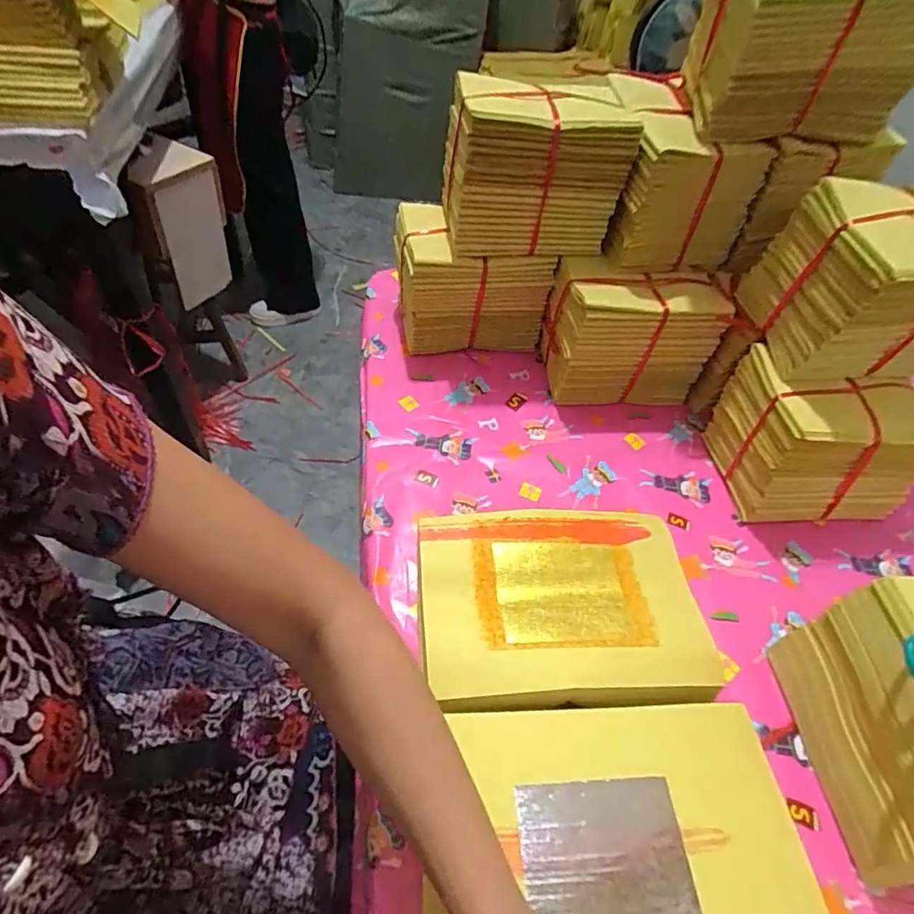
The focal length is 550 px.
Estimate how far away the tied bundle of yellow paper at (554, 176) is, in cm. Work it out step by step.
Edge pixels: (443, 165), (632, 165)
Actual size ≈ 20.2 cm
Size in the image = 632 − 443 = 189 px
Depth = focal length × actual size ÷ size in the image = 550 × 20.2 ÷ 189 = 58.8 cm
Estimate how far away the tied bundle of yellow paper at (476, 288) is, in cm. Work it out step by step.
Edge pixels: (395, 259), (558, 259)
Actual size ≈ 20.1 cm
Size in the image = 558 − 395 = 163 px
Depth = focal length × actual size ÷ size in the image = 550 × 20.1 ÷ 163 = 67.8 cm
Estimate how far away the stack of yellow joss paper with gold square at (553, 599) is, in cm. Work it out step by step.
Edge pixels: (420, 643), (710, 631)
Actual size ≈ 24.6 cm
Size in the image = √((710 − 420)² + (643 − 631)²) = 290 px
Depth = focal length × actual size ÷ size in the image = 550 × 24.6 ÷ 290 = 46.7 cm
